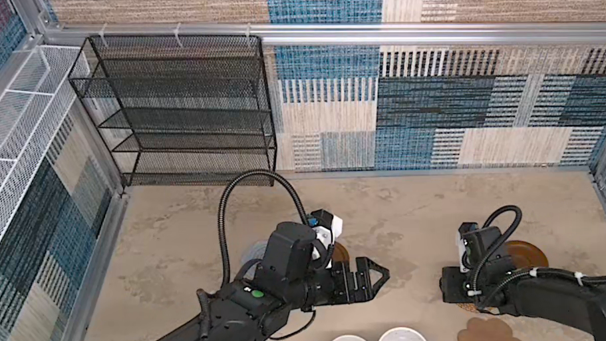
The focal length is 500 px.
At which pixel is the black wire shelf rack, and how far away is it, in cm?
(171, 108), 111.3 cm
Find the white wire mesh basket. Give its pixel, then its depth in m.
(34, 89), 0.899 m
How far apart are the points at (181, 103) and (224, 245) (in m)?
0.512
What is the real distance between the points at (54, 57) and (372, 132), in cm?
66.5
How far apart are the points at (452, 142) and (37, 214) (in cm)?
89.4
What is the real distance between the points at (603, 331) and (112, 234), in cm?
101.1
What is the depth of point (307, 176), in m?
1.261
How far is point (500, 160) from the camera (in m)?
1.255
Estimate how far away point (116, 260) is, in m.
1.085
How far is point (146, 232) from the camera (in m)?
1.129
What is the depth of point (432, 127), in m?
1.172
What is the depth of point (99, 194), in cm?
119.4
